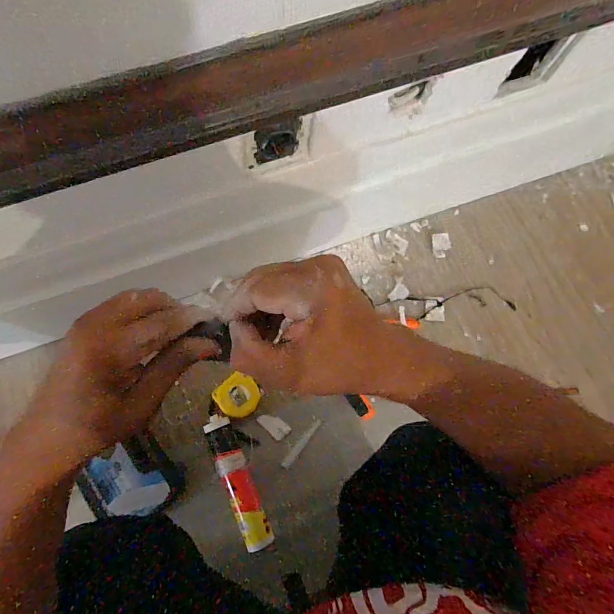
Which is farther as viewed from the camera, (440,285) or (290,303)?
(440,285)

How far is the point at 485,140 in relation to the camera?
793mm

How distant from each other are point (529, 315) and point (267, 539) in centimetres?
65.1

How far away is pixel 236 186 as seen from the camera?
24.97 inches

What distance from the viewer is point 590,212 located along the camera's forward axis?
0.916 m

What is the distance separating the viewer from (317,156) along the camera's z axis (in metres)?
0.531

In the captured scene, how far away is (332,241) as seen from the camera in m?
0.801

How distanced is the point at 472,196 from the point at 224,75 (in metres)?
0.629

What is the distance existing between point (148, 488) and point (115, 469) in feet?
0.207

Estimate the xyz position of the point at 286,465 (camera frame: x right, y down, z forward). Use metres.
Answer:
(-0.041, 0.280, 0.680)

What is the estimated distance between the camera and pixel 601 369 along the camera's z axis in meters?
0.839

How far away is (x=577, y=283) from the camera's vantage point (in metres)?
0.874

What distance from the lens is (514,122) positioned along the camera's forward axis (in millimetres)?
859

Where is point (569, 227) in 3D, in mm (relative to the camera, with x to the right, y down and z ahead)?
(544, -166, 910)

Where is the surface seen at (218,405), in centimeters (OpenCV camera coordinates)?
(-16.3, 17.8, 67.7)

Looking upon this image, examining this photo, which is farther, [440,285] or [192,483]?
[440,285]

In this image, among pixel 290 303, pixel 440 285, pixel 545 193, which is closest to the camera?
pixel 290 303

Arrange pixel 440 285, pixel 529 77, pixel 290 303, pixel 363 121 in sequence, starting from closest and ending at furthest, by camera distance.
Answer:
pixel 290 303
pixel 363 121
pixel 529 77
pixel 440 285

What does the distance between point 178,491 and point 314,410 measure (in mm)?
270

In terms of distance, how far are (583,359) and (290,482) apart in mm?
621

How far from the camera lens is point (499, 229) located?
0.885 m

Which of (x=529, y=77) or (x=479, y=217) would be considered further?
(x=479, y=217)

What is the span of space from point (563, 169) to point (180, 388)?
929 mm
